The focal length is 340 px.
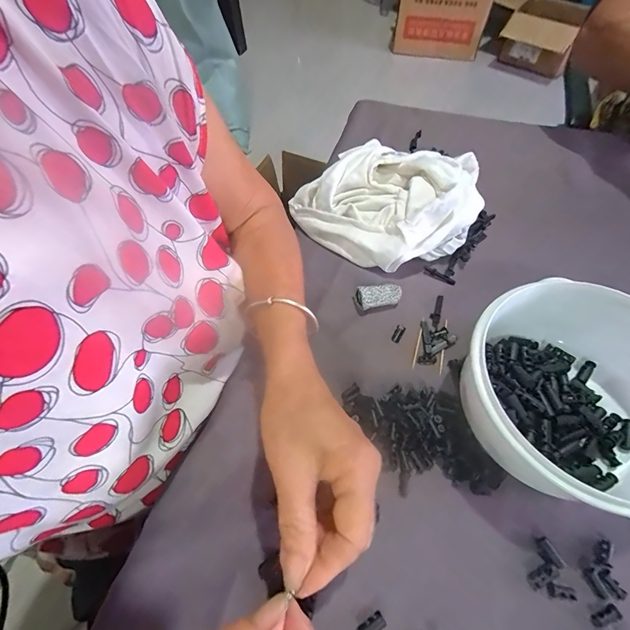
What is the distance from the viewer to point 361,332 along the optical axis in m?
0.34

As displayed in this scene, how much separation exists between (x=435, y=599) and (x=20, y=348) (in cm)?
29.5

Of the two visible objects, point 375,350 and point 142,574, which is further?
point 375,350

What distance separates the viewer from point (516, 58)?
146.8 centimetres

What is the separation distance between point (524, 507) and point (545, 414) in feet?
0.24

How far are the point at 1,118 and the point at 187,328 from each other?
0.464 ft

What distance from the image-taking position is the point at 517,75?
153.7 cm

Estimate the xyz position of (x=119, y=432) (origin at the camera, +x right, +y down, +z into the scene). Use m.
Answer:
(-0.125, 0.075, 0.215)

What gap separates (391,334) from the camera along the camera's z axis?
339mm

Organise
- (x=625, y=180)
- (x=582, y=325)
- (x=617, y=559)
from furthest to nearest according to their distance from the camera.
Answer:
1. (x=625, y=180)
2. (x=582, y=325)
3. (x=617, y=559)

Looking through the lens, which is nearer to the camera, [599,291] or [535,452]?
[535,452]

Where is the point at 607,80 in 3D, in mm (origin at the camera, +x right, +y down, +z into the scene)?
(411, -329, 472)

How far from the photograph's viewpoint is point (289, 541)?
0.18 meters

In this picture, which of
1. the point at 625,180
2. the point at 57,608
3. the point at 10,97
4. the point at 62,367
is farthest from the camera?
the point at 57,608

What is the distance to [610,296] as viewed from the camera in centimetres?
26.4

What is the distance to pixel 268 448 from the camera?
197mm

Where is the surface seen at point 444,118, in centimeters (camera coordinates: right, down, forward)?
(19.6, -29.8, 51.0)

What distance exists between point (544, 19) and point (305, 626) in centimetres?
194.6

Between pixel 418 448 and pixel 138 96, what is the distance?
0.31 metres

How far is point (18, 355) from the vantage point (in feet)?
0.50

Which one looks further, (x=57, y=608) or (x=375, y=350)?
(x=57, y=608)

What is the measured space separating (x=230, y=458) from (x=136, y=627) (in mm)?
118

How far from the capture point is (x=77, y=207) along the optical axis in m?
0.17
